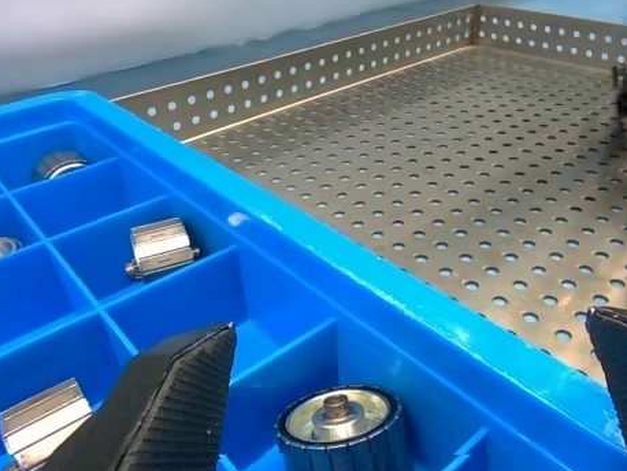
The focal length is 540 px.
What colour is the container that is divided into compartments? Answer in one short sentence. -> The divided container is blue.
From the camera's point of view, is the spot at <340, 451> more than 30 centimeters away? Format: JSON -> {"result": false}
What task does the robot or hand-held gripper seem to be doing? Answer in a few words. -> sorting small parts
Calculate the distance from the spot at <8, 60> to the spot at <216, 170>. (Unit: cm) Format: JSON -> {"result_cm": 40.2}
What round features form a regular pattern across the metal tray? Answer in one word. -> holes
